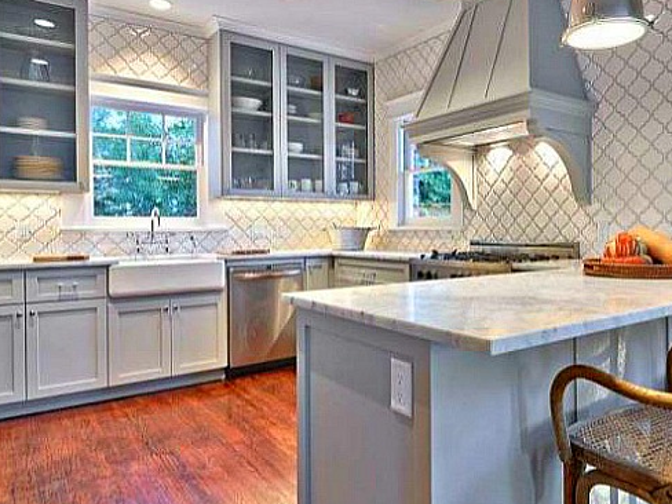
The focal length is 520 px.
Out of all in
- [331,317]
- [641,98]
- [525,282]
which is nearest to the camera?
[331,317]

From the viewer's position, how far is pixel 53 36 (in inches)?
146

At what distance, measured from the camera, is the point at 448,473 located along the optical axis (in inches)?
46.5

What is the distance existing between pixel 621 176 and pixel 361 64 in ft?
9.28

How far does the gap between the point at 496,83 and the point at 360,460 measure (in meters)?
2.42

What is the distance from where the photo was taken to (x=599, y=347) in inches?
59.7

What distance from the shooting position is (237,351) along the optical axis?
4.05m

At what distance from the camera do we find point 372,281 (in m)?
4.06

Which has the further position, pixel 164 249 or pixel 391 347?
pixel 164 249

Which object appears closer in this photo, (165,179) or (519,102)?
(519,102)

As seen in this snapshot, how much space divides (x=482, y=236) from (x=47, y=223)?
3.18 meters

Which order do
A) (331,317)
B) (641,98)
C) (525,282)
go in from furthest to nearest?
(641,98) > (525,282) > (331,317)

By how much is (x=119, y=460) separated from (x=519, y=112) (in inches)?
109

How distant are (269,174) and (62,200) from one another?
5.18ft

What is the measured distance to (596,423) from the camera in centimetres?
133

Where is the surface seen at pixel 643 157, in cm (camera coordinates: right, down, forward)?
(175, -54, 282)

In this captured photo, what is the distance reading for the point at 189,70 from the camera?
14.3ft

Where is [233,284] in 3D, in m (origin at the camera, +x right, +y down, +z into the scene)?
(-0.77, 0.24, 4.01)

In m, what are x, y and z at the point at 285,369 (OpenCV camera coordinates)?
(-0.40, 0.95, 4.28)

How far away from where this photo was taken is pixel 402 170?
470cm

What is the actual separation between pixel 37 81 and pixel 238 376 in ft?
8.32

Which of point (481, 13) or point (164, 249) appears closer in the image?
point (481, 13)

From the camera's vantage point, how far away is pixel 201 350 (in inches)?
154
